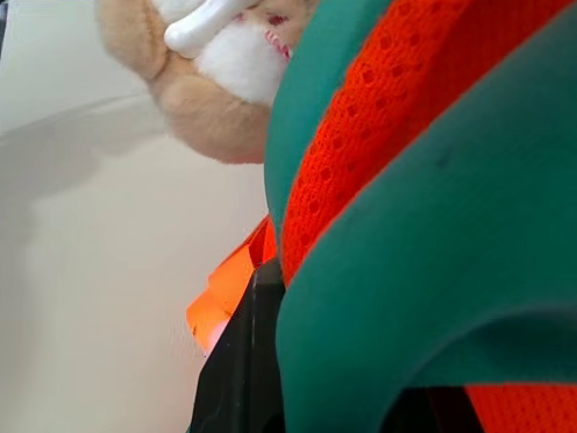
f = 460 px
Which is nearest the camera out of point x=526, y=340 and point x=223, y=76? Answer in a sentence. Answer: That's point x=526, y=340.
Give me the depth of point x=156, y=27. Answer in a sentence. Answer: It's about 4.1 in away.
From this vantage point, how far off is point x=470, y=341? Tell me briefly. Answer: Estimated at 2.4 in.
